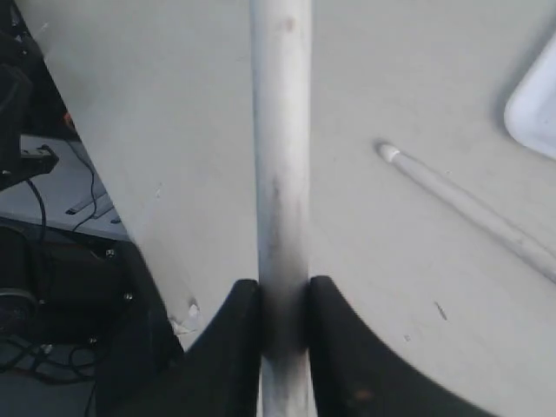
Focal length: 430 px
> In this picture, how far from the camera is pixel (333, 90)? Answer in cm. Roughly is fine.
44 cm
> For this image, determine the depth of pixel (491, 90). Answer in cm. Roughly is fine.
35 cm
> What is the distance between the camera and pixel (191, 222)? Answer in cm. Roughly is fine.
50 cm
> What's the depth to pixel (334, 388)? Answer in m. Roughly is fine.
0.07 m
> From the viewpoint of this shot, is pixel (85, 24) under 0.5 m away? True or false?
False
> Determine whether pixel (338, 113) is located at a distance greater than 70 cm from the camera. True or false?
False
